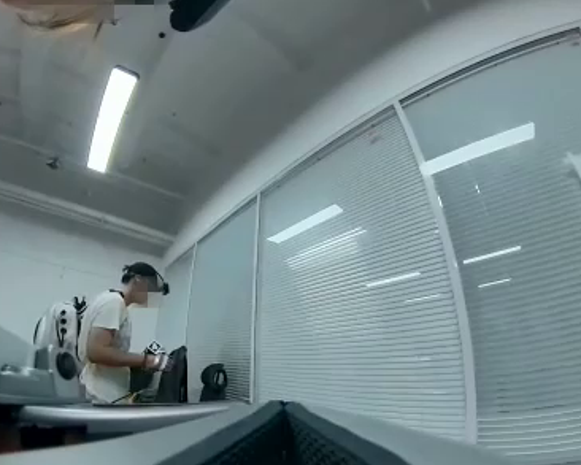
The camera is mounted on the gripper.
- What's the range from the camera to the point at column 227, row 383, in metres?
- 1.271 metres
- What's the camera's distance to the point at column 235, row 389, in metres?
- 1.198 metres
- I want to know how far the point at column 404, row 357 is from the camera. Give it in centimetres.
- 70.3 centimetres
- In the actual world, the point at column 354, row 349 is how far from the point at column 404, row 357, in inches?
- 7.9 inches
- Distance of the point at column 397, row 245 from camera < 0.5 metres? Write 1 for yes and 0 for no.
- 0
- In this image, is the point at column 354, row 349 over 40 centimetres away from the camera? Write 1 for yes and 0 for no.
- 1
